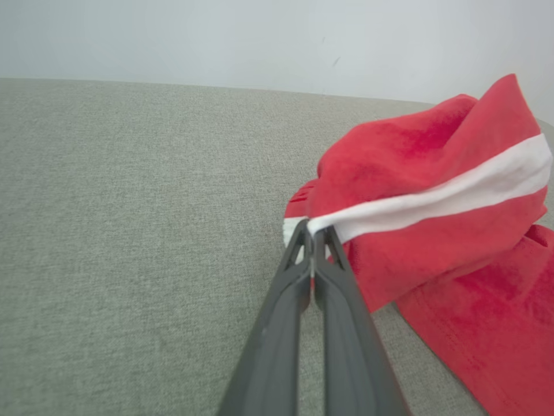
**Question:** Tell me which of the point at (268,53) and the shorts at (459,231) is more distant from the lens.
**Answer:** point at (268,53)

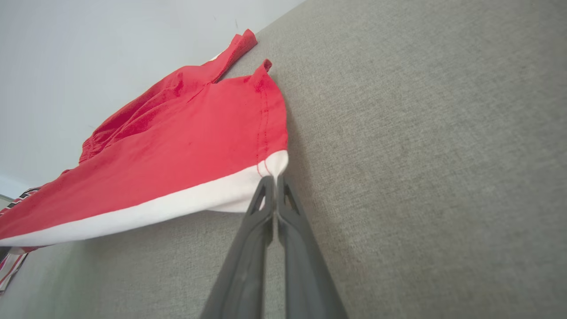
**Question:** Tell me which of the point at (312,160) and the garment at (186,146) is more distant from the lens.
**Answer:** garment at (186,146)

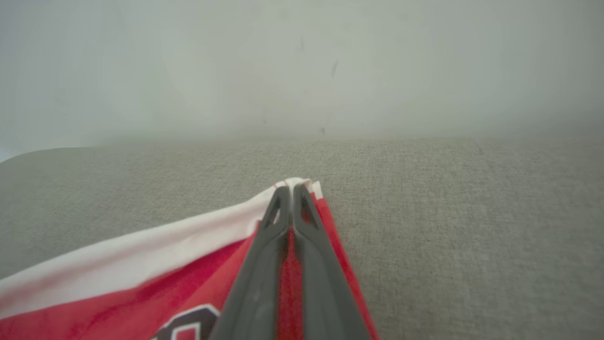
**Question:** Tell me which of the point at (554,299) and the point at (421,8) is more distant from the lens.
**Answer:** point at (421,8)

